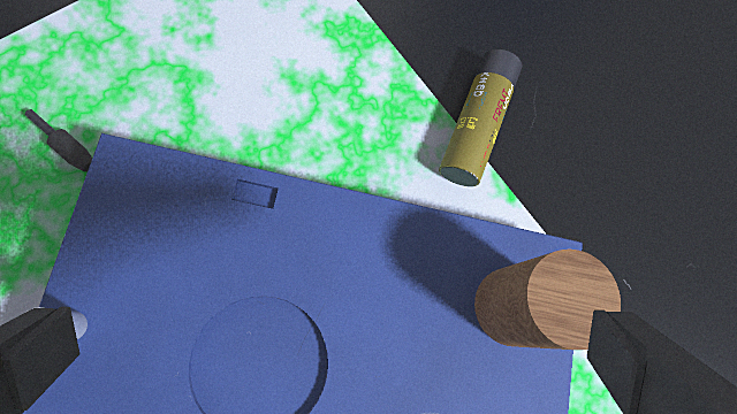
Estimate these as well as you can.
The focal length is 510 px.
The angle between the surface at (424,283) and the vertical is 90 deg.
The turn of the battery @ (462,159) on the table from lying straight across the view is 68 deg.
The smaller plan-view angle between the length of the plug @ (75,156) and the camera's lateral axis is 40 deg.
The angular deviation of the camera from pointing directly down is 16 deg.
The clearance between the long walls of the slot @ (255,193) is 0.4 inches.
